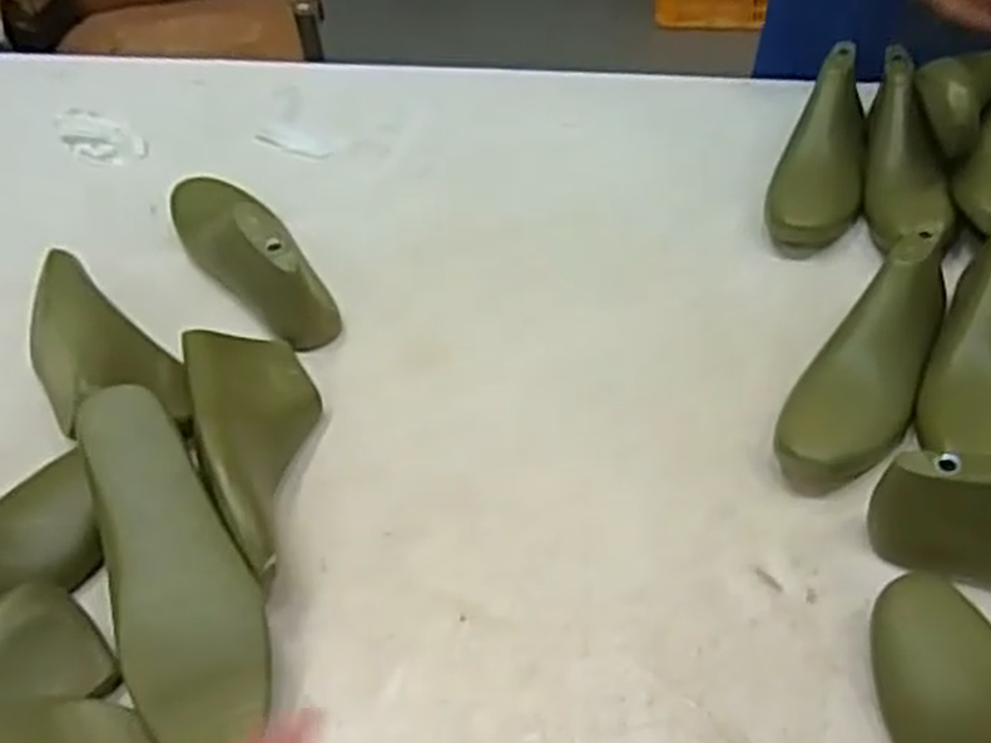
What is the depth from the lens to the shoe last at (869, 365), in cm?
69.8
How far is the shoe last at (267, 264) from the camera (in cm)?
81.9
